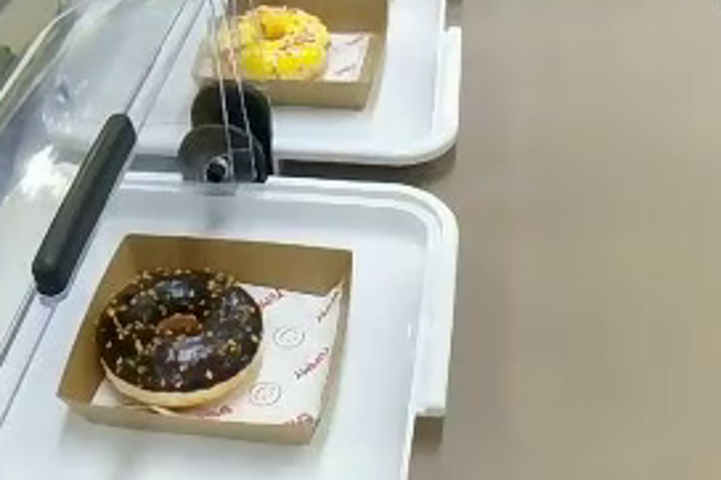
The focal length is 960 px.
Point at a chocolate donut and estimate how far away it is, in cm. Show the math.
Pixel: (181, 327)
Opposite edges: (96, 338), (261, 338)
Span in the image = 261 - 96 = 165 px
Real span: about 9.6 cm
Depth = focal length * real span / span in the image = 960 * 9.6 / 165 = 55.9 cm
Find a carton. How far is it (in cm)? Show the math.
Pixel: (306, 269)
Opposite edges: (81, 323), (340, 349)
Span in the image = sqrt((340 - 81)^2 + (349 - 323)^2) = 260 px
Real span: about 15.1 cm
Depth = focal length * real span / span in the image = 960 * 15.1 / 260 = 55.8 cm
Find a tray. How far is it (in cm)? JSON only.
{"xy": [406, 128], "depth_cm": 71.7}
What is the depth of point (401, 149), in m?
0.676
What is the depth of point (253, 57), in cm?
73.9
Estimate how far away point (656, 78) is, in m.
0.804
